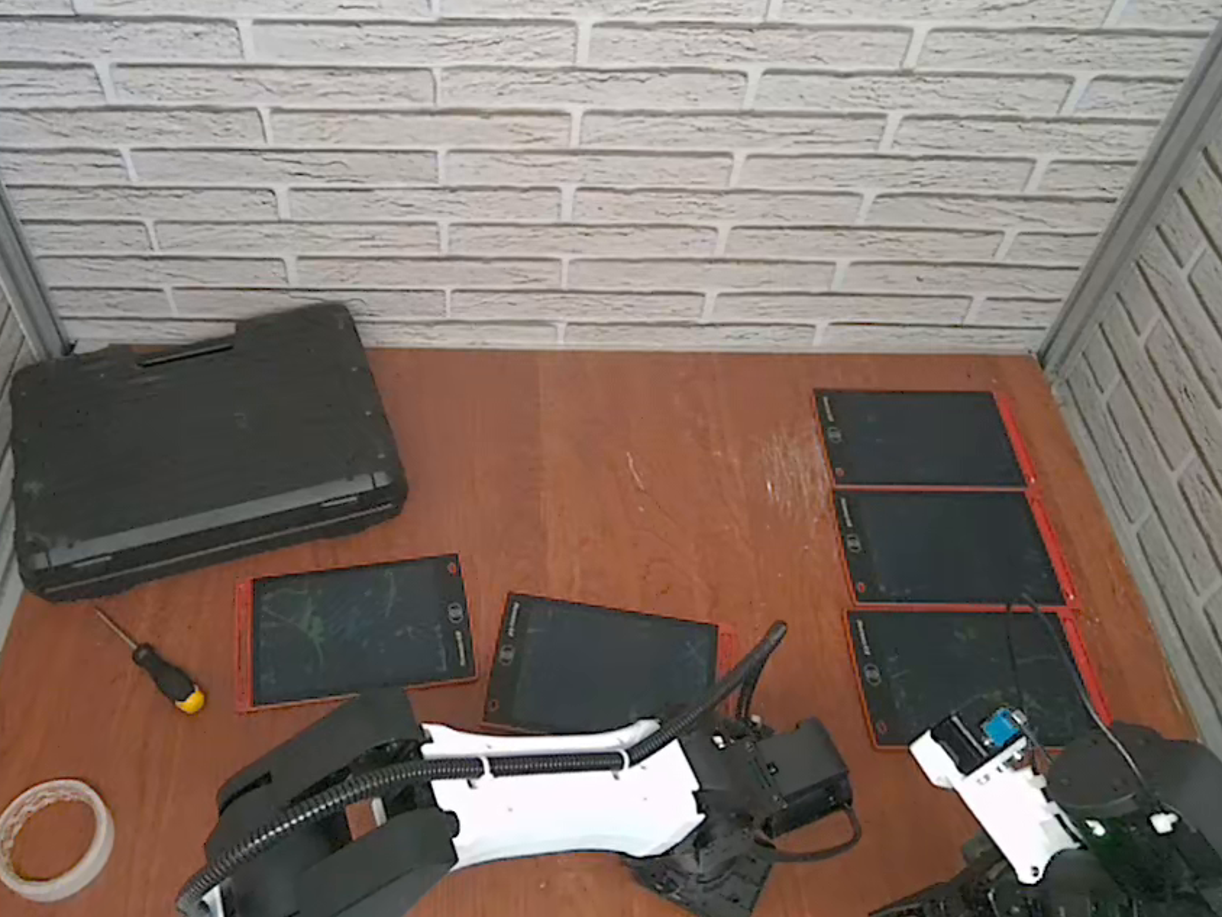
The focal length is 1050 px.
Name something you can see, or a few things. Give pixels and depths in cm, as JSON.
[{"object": "black plastic tool case", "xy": [271, 430], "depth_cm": 108.0}, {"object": "white tape roll", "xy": [32, 796], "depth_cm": 87.9}, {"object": "black screwdriver", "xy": [188, 698], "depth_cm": 93.3}]
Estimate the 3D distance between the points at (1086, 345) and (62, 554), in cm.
113.6
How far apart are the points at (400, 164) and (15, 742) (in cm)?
66.3
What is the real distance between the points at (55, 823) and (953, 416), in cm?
100.1
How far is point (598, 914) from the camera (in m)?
0.845
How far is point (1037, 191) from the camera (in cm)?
109.7
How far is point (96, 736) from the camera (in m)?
0.936
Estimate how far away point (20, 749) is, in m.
0.923
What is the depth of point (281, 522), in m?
1.006
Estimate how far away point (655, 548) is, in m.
1.065
